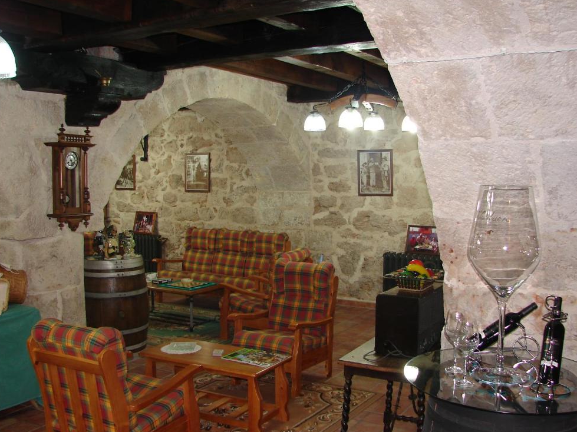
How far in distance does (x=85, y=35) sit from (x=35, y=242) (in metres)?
1.56

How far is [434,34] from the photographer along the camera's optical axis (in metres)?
1.38

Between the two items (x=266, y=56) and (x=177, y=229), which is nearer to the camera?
(x=266, y=56)

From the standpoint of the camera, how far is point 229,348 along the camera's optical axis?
12.6 feet

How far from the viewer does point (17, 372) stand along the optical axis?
3789mm

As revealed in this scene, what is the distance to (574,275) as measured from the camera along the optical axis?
5.23 feet

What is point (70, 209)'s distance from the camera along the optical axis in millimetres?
4463

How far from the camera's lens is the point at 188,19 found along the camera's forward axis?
3206 mm

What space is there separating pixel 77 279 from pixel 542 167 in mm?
3915

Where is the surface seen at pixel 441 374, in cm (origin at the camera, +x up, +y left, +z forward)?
(-41, -40, 154)

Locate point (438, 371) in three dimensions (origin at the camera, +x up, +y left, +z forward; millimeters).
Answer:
(-411, -396, 1557)

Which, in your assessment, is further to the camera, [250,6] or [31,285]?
[31,285]

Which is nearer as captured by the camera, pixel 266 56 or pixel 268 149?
pixel 266 56

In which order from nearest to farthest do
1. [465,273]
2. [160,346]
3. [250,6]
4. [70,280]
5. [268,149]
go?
[465,273]
[250,6]
[160,346]
[70,280]
[268,149]

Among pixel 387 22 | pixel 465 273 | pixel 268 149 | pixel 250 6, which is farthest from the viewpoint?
pixel 268 149

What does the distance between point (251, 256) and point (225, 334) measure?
1222 mm

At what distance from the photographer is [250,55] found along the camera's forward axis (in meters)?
4.18

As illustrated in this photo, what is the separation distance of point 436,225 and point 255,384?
80.7 inches

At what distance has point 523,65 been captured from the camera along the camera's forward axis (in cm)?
137

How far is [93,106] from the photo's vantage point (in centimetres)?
432

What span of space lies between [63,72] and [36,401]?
89.0 inches

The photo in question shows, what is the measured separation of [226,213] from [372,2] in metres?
6.61

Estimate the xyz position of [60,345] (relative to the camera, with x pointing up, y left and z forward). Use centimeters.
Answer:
(-58, 101, 264)
